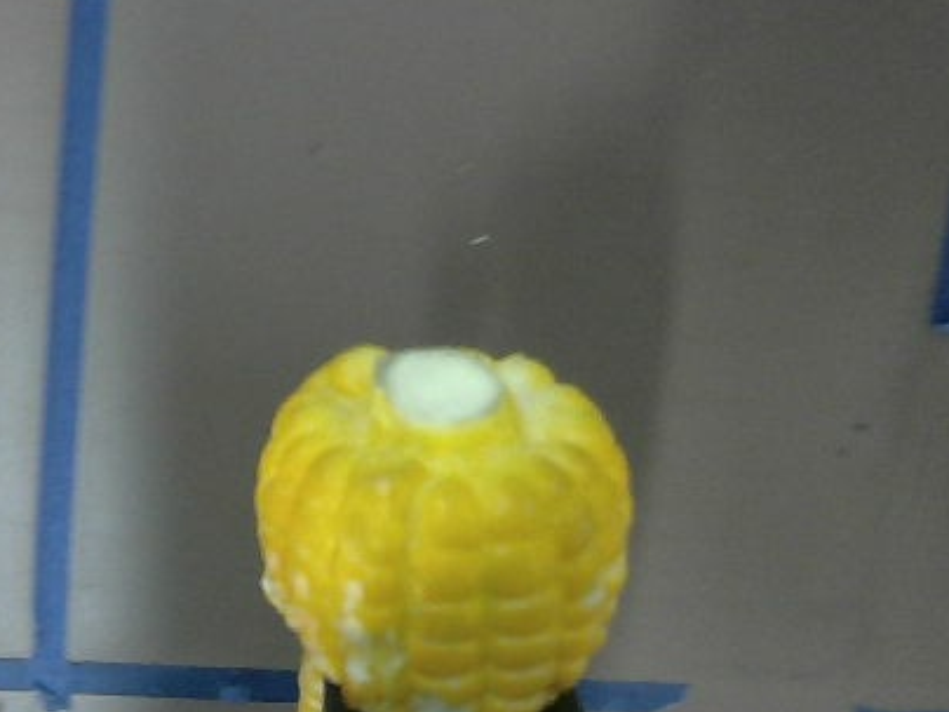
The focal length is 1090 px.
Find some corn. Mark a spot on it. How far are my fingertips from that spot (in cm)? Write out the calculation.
Where the fingertips would meet: at (438, 702), depth ≈ 16.0 cm
Corn: at (445, 489), depth ≈ 12.4 cm
Ahead = object depth - fingertip depth = 12.4 - 16.0 = -3.6 cm
Right of the fingertips ≈ -0.2 cm
Down from the fingertips ≈ -3.7 cm
Total distance = sqrt(ahead^2 + right^2 + down^2) = sqrt((-3.6)^2 + (-0.2)^2 + (-3.7)^2) = 5.2 cm
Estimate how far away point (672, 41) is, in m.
0.29
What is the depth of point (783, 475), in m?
0.31
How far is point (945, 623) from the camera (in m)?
0.32
